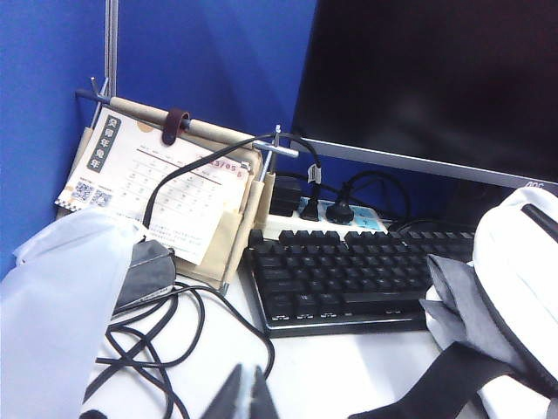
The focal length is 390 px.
Report the depth value at the surface at (78, 85).
Answer:
41.8 cm
How much depth separates the surface at (493, 300) from the surface at (520, 57)?
Answer:
12.3 cm
Which one is closer up, the surface at (500, 395) or the surface at (78, 46)?
Answer:
The surface at (500, 395)
How much distance separates the camera from the surface at (256, 266)?
Answer:
40.5 cm
How far into the scene is the surface at (401, 113), counting from the camera?
Answer:
45.3 cm
Q: distance between the surface at (78, 46) and the surface at (520, 57)?
Answer:
46.4 cm
Please give distance of the surface at (493, 300) from the surface at (500, 395).
Answer:
7.0 cm
